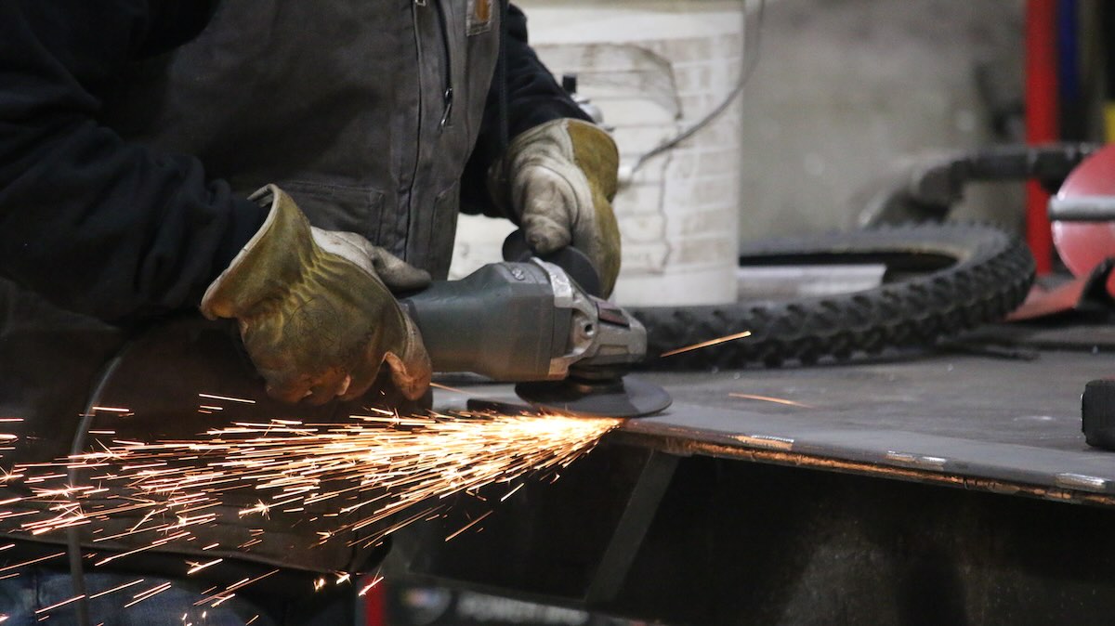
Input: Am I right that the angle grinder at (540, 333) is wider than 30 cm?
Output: No.
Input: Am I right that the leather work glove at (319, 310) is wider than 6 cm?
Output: Yes.
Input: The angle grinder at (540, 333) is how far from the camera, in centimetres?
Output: Approximately 142 cm.
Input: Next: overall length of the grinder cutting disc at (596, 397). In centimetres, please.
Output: Approximately 12 cm.
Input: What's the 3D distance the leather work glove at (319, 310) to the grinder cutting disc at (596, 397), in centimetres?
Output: Approximately 29 cm.
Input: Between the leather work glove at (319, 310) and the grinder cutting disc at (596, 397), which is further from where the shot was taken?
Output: The grinder cutting disc.
